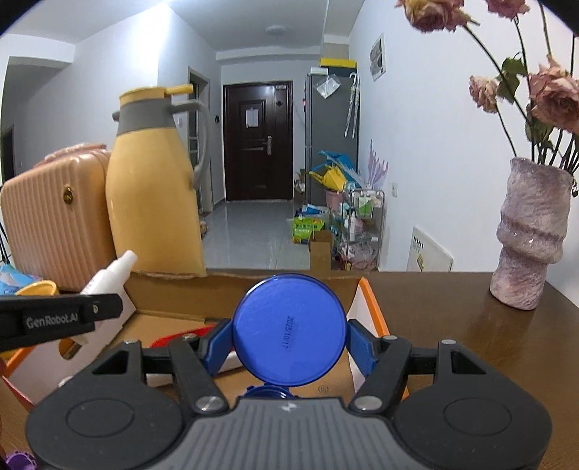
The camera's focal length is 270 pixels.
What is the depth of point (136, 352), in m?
0.075
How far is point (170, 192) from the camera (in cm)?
32.3
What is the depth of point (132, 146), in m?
0.287
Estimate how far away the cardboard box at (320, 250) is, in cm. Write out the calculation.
Actual size ≈ 16.7 cm
Opposite edges: (309, 250), (331, 250)
Apparent size = 331 - 309 = 22 px
Distance from the camera = focal length × actual size / apparent size = 270 × 16.7 / 22 = 205.0 cm
